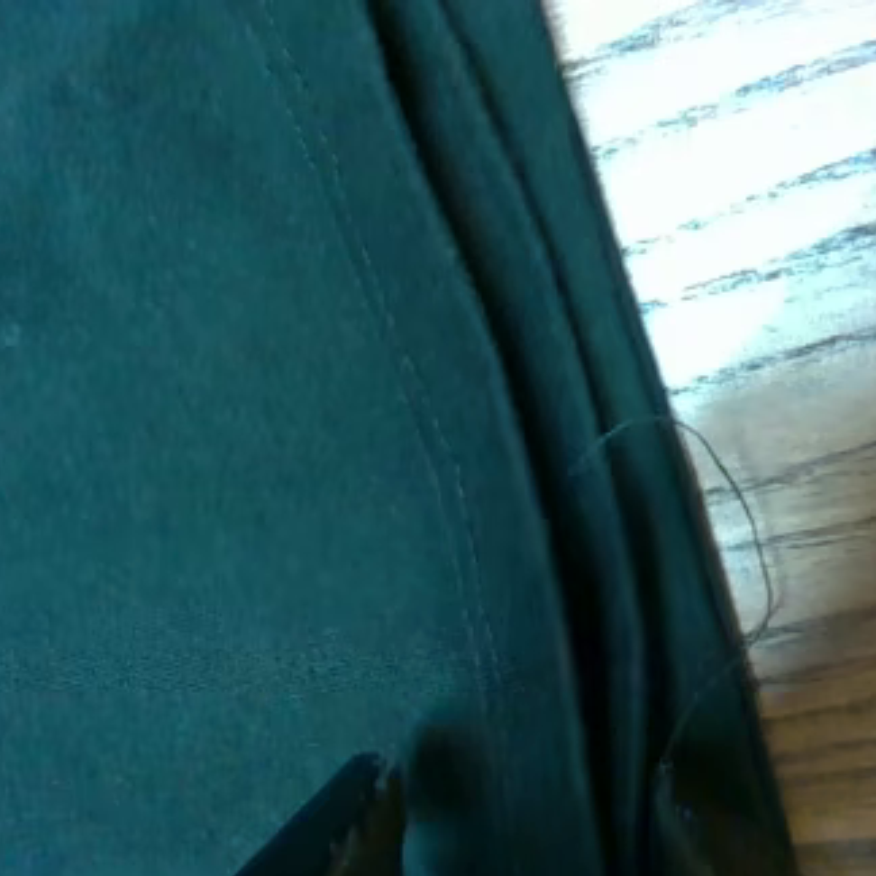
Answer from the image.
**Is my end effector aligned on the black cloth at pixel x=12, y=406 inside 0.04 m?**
no

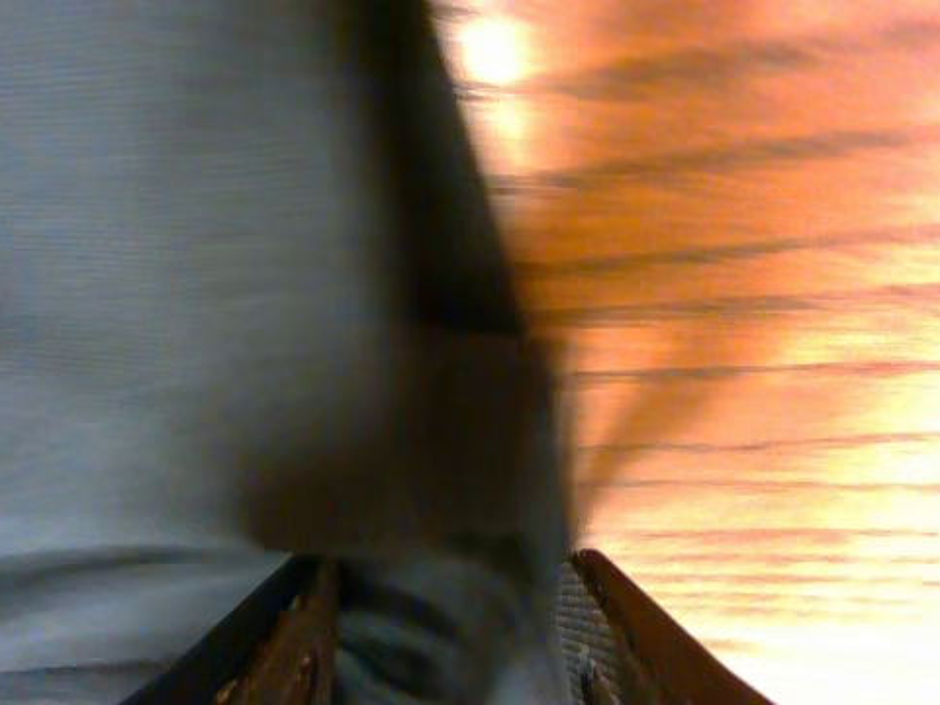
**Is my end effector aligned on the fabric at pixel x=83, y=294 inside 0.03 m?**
no

